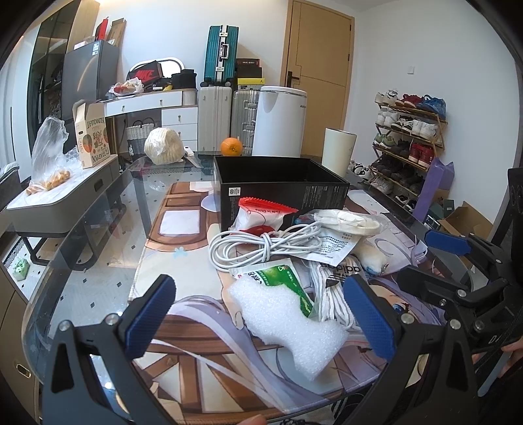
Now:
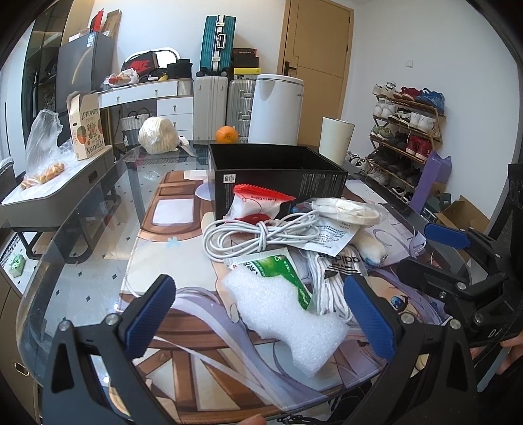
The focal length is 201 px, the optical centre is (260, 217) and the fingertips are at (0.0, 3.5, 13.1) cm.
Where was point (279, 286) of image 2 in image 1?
[282, 294]
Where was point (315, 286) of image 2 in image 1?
[317, 295]
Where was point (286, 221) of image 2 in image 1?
[290, 232]
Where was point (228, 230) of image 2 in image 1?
[233, 242]
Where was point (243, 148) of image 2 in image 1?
[247, 162]
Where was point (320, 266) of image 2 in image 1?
[322, 276]
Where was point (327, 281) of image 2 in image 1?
[328, 290]
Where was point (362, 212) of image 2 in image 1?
[362, 222]
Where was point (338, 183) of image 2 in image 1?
[340, 195]
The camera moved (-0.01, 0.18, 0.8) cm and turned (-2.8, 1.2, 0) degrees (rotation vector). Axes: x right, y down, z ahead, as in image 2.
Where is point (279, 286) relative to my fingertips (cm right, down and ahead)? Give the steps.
In image 1: (282, 294)
Lens distortion: small
Without the rotation = (282, 294) rotated by (2.8, -1.2, 0) degrees = (277, 283)
Disparity in y = 283 - 286 = -3 px, too small to triangulate
Depth by eye: about 13.0 cm
Right of the camera: about 1.3 cm
Down from the camera: about 4.7 cm
Offset = (right, down, depth) - fingertips = (1.3, 4.7, 13.0) - (0.0, 3.5, 13.1) = (1.3, 1.2, -0.1) cm
Between the fingers? maybe
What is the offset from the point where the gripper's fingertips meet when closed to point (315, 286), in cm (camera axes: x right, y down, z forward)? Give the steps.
In image 1: (317, 295)
Lens distortion: small
Without the rotation = (317, 295) rotated by (2.8, -1.2, 0) degrees = (312, 283)
Disparity in x = 312 - 315 = -3 px, too small to triangulate
Depth by eye: about 16.1 cm
Right of the camera: about 4.7 cm
Down from the camera: about 6.0 cm
Offset = (right, down, depth) - fingertips = (4.7, 6.0, 16.1) - (0.0, 3.5, 13.1) = (4.7, 2.5, 3.0) cm
Between the fingers? no
